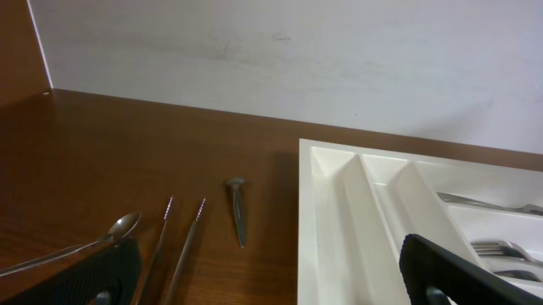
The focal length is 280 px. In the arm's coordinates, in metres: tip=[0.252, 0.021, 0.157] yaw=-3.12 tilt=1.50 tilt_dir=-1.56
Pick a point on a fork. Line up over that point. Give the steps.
Fork: pixel (496, 248)
Going straight down, the gripper lands: below the picture
Gap right in the picture ≈ 0.295 m
Gap up in the picture ≈ 0.166 m
Picture right, in the arm's axes = (cos(yaw), sin(yaw)) = (cos(-3.12), sin(-3.12)) = (-1.000, -0.022)
Picture up, in the arm's axes = (-sin(yaw), cos(yaw)) = (0.022, -1.000)
Move = gap right · picture right + gap up · picture up = 0.295 · (-1.000, -0.022) + 0.166 · (0.022, -1.000) = (-0.291, -0.172) m
Goal = tip + move = (0.252, 0.021) + (-0.291, -0.172) = (-0.039, -0.151) m
Distance to move = √((-0.291)² + (-0.172)²) = 0.338 m
Lined up already (within 0.02 m)? 0.338 ≥ 0.02, so no
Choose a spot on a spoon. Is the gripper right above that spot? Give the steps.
Spoon: pixel (123, 225)
Going straight down, the gripper lands: below the picture
Gap right in the picture ≈ -0.149 m
Gap up in the picture ≈ 0.158 m
Picture right, in the arm's axes = (cos(yaw), sin(yaw)) = (cos(-3.12), sin(-3.12)) = (-1.000, -0.022)
Picture up, in the arm's axes = (-sin(yaw), cos(yaw)) = (0.022, -1.000)
Move = gap right · picture right + gap up · picture up = -0.149 · (-1.000, -0.022) + 0.158 · (0.022, -1.000) = (0.152, -0.155) m
Goal = tip + move = (0.252, 0.021) + (0.152, -0.155) = (0.404, -0.134) m
Distance to move = √(0.152² + (-0.155)²) = 0.217 m
Lined up (within 0.02 m)? 0.217 ≥ 0.02, so no
